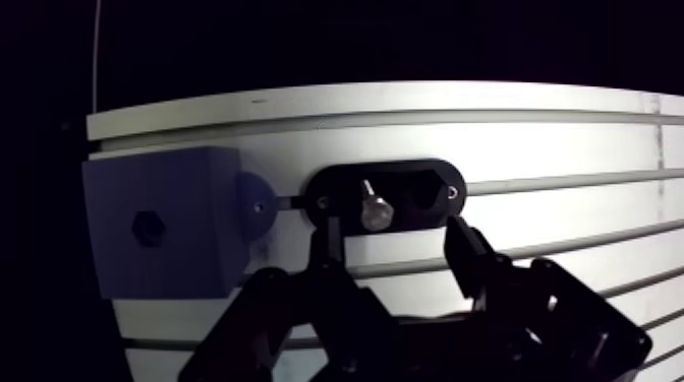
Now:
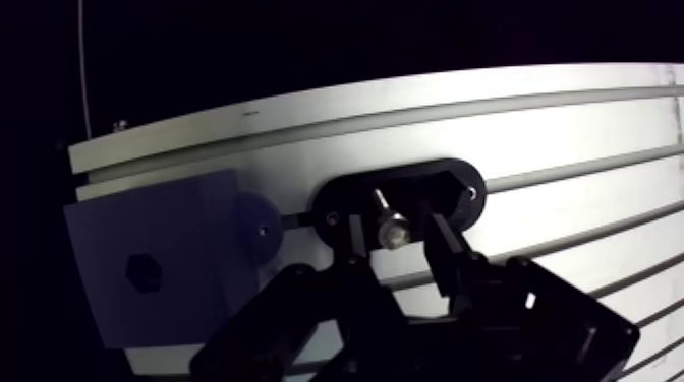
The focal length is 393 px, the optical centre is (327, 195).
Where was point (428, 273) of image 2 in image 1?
[411, 264]
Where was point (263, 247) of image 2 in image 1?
[256, 223]
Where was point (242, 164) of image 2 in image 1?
[245, 146]
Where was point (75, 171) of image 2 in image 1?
[91, 138]
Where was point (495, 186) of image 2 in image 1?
[476, 189]
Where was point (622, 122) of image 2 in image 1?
[604, 143]
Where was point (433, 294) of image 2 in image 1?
[410, 285]
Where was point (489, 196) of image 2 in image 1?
[469, 198]
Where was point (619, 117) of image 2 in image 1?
[602, 138]
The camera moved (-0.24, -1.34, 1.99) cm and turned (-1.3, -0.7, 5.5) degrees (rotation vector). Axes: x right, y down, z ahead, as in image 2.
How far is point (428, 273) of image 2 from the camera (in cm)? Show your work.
Match in image 1: (411, 264)
Lens distortion: small
Without the rotation = (411, 264) rotated by (1.3, 0.7, -5.5) degrees = (422, 246)
Shift in y = 246 - 273 = -27 px
Pixels from centre = 246 - 195 = 51 px
Depth = (focal length × move down - pixels from centre × move ahead) / shift = (393 × (-1.34) - 51 × 1.99) / (-27) = (-526.62 - 101.49) / (-27) = -628.11 / (-27) = 23.3 cm
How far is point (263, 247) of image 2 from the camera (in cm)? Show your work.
Match in image 1: (256, 223)
Lens distortion: small
Without the rotation = (256, 223) rotated by (1.3, 0.7, -5.5) degrees = (264, 220)
Shift in y = 220 - 247 = -27 px
Pixels from centre = 220 - 195 = 25 px
Depth = (focal length × move down - pixels from centre × move ahead) / shift = (393 × (-1.34) - 25 × 1.99) / (-27) = (-526.62 - 49.75) / (-27) = -576.37 / (-27) = 21.3 cm
